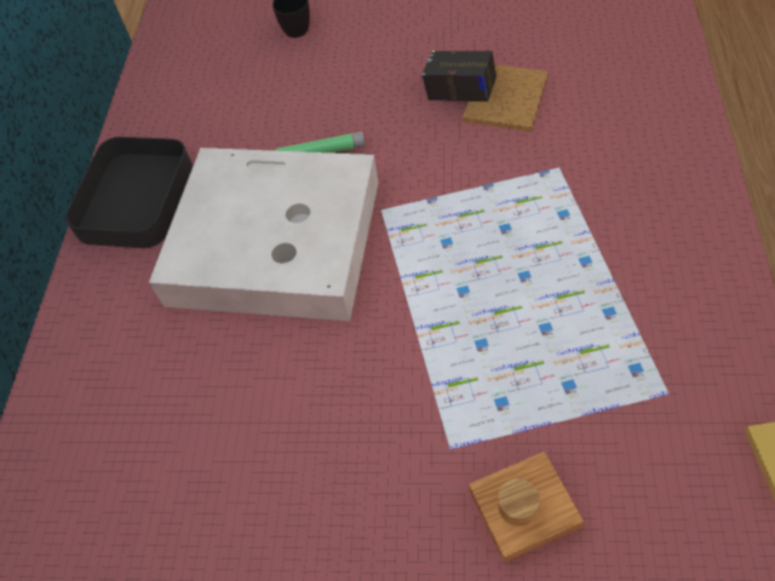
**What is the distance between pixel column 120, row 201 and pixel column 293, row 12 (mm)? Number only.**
341

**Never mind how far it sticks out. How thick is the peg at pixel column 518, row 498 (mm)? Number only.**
34

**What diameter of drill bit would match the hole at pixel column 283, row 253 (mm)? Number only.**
27

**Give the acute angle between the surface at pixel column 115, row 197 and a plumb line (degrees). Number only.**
90

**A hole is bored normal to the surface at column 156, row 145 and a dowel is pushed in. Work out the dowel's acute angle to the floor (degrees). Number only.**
0

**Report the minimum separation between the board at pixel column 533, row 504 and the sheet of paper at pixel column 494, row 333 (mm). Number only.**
30

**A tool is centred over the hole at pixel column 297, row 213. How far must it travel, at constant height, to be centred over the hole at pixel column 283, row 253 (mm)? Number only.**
53

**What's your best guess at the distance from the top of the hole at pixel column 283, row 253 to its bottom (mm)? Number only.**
29

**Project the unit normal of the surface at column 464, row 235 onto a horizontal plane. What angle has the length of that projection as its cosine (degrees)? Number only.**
90

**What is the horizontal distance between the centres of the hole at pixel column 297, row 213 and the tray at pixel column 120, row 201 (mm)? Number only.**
225

